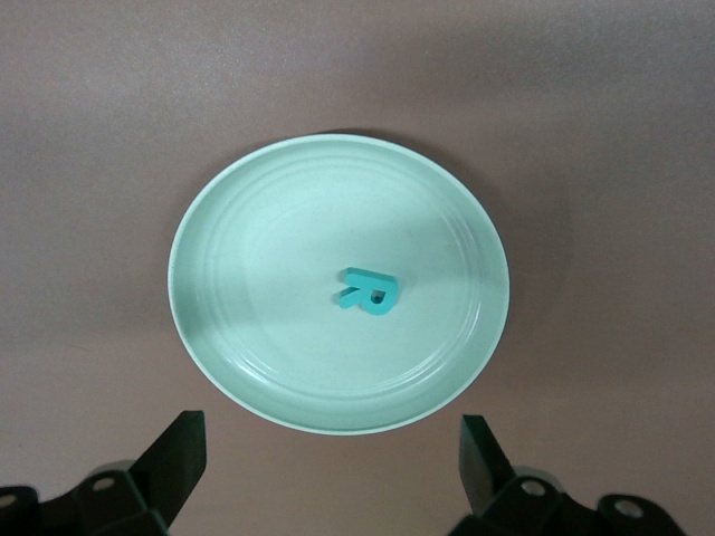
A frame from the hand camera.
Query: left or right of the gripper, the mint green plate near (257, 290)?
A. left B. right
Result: A.
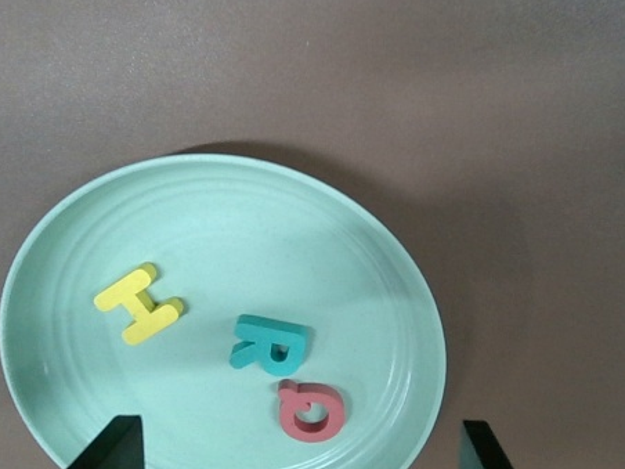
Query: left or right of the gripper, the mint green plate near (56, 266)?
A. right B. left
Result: B.
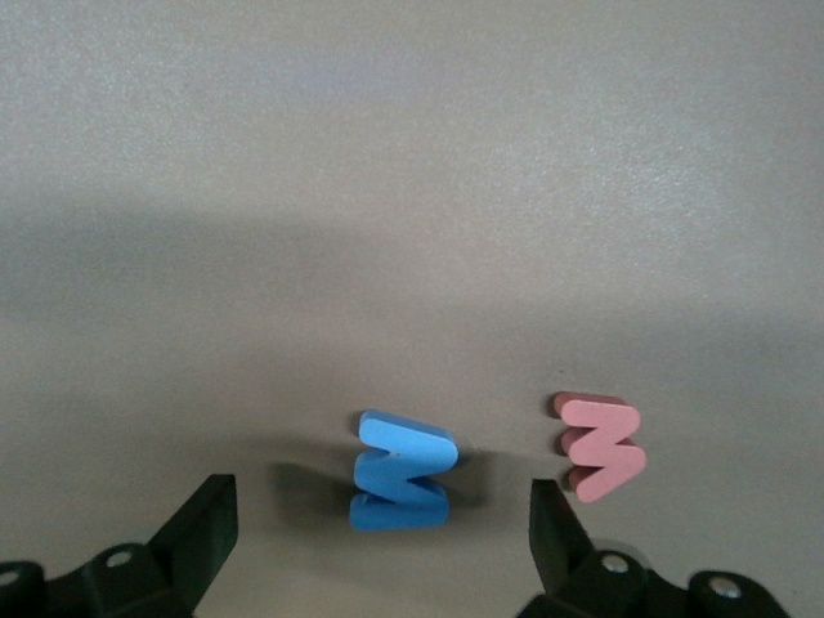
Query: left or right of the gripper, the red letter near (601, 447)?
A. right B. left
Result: A.
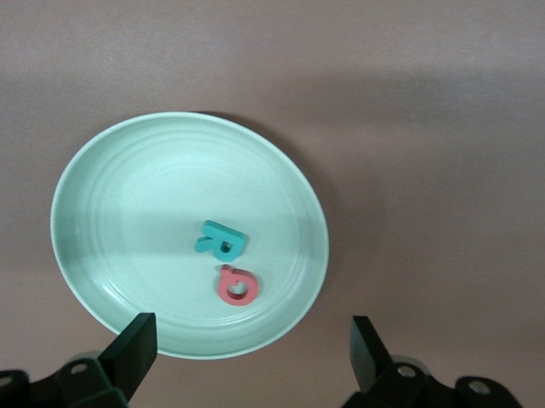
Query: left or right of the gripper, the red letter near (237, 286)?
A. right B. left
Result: B.
